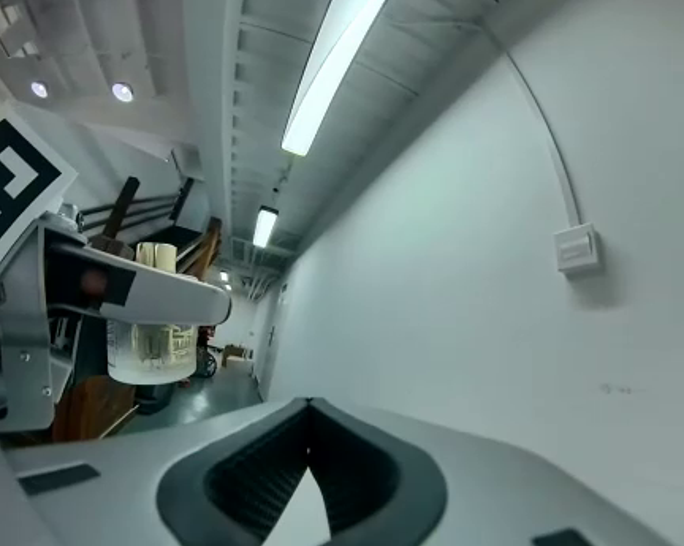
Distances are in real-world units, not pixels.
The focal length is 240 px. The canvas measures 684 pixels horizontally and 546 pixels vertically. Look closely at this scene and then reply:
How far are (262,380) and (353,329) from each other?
297.0 centimetres

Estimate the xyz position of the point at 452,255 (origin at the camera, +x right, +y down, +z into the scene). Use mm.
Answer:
(381, -60, 807)

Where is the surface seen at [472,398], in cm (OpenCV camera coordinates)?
(35.1, 32.4, 56.2)

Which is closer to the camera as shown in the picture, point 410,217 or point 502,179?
point 502,179

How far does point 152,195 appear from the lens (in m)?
3.35

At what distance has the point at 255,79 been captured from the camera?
134.4cm

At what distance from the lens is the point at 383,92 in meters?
1.39

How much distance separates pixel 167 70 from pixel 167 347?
4.87m

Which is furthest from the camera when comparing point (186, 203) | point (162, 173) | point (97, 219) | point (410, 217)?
point (186, 203)

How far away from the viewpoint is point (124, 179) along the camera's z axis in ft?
8.05

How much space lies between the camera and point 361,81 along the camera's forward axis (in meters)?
1.33

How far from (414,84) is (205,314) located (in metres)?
1.78

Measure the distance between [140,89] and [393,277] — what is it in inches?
210.31

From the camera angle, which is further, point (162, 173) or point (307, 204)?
point (162, 173)

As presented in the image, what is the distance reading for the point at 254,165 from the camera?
2.27m

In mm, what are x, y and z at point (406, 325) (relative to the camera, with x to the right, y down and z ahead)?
(252, 203, 924)

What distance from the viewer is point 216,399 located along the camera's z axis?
265.4 cm

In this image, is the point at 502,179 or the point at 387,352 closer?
the point at 502,179

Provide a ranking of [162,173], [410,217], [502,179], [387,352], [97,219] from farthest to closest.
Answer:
[162,173] → [97,219] → [410,217] → [387,352] → [502,179]

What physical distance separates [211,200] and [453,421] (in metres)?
2.99

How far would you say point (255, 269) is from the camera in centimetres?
441.2

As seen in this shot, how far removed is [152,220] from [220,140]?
3.09 metres

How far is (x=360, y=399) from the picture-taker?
102.2cm
